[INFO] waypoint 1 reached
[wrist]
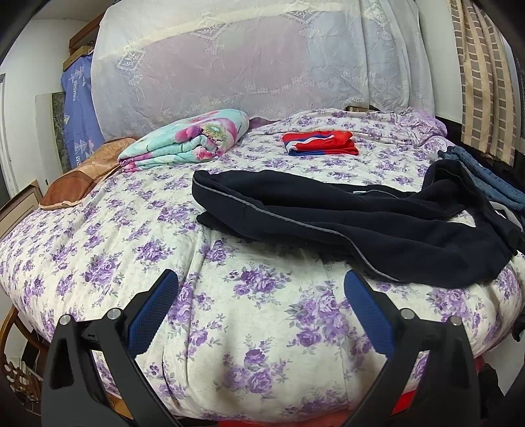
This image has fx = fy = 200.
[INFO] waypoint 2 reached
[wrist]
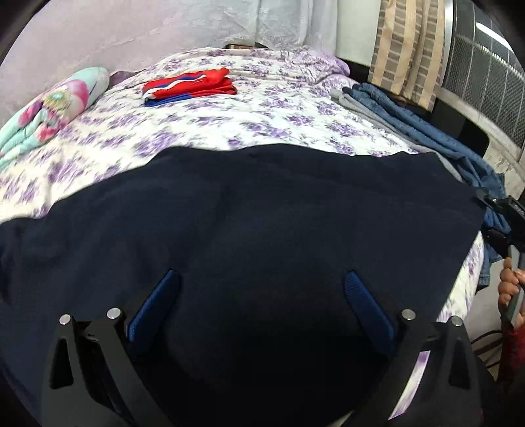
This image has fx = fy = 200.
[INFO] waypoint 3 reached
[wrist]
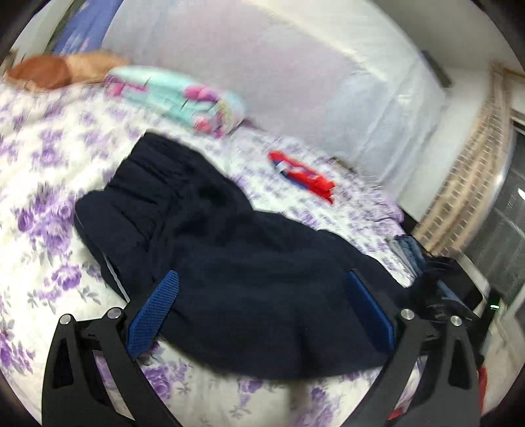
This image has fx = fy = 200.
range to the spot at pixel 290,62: 28.0 inches
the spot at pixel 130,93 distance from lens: 15.6 inches
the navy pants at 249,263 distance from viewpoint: 6.6 inches
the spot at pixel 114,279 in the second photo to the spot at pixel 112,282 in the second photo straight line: 0.1 inches
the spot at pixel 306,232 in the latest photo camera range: 10.4 inches
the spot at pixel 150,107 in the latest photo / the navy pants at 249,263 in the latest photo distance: 19.4 inches
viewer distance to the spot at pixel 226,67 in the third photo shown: 27.6 inches
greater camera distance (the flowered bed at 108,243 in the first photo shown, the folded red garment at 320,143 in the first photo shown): The folded red garment
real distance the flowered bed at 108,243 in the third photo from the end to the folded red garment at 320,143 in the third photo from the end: 24.8 inches
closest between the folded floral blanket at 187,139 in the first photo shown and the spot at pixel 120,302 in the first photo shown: The spot at pixel 120,302 in the first photo shown
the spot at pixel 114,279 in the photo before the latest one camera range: 3.5 inches
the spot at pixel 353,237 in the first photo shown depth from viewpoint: 6.6 inches
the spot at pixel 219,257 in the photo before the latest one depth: 4.4 inches
